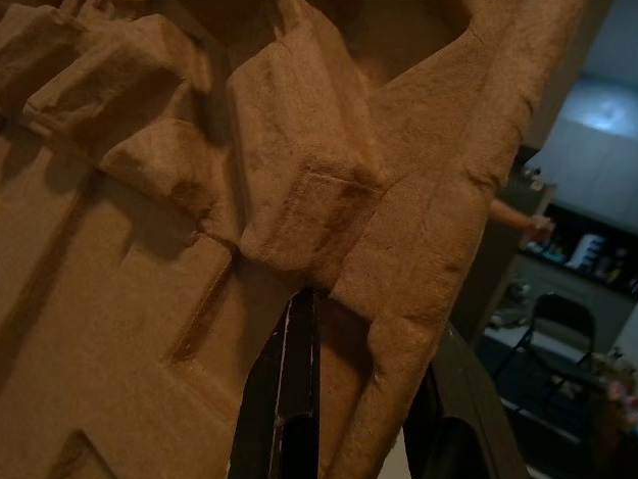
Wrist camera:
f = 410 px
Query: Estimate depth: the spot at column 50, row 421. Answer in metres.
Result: 0.127
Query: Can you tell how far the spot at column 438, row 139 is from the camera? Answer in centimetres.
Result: 9.0
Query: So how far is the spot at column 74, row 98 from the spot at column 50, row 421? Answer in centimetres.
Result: 9.8
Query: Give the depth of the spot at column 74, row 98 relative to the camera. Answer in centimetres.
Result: 12.3
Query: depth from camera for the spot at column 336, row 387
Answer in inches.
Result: 3.7
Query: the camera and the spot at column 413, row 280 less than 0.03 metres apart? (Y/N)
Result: N
